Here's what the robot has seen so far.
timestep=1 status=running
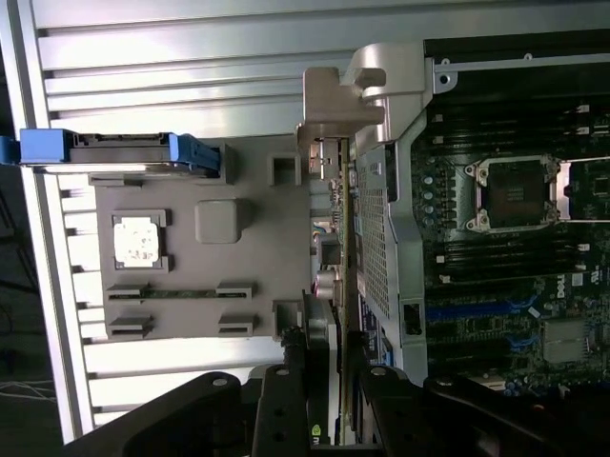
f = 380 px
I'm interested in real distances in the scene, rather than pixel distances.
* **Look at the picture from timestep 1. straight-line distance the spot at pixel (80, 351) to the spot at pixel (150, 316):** 9cm
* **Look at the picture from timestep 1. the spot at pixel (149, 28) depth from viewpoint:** 37cm
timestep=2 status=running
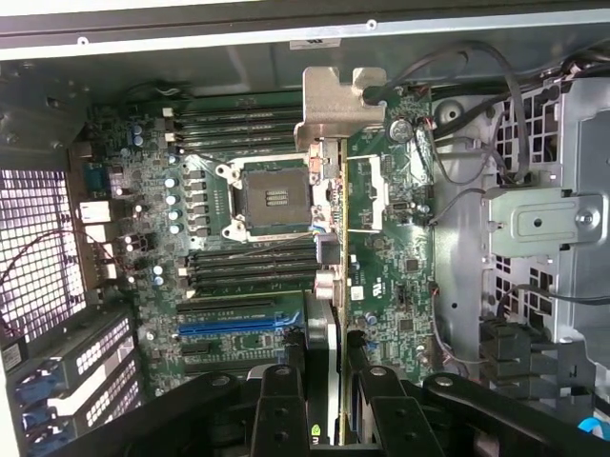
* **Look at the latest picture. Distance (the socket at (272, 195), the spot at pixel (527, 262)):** 22cm
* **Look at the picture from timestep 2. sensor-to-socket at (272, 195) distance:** 33cm
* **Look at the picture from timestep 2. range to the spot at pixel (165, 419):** 8cm
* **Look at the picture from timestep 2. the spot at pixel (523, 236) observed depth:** 27cm
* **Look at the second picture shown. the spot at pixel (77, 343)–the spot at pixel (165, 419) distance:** 23cm
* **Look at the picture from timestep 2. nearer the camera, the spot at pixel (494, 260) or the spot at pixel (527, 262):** the spot at pixel (527, 262)
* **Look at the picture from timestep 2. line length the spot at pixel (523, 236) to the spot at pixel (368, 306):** 15cm
